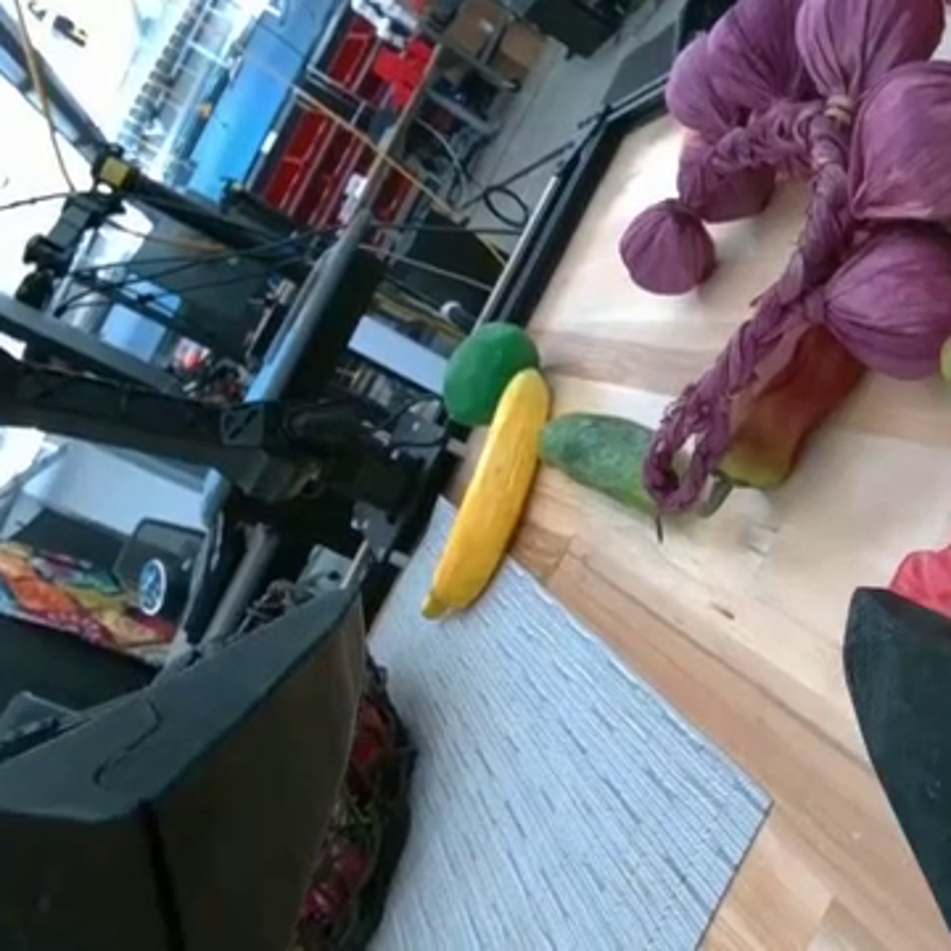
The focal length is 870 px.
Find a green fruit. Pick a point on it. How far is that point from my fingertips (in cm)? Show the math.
Where the fingertips would meet: at (608, 621), depth: about 10.9 cm
Green fruit: at (497, 355), depth: about 62.9 cm
Ahead = object depth - fingertip depth = 62.9 - 10.9 = 52.0 cm
Right of the fingertips: about -3.0 cm
Down from the fingertips: about -10.5 cm
Total distance = sqrt(ahead^2 + right^2 + down^2) = sqrt(52.0^2 + (-3.0)^2 + (-10.5)^2) = 53.1 cm
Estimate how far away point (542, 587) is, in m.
0.471
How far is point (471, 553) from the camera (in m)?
0.541
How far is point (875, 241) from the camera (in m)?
0.269
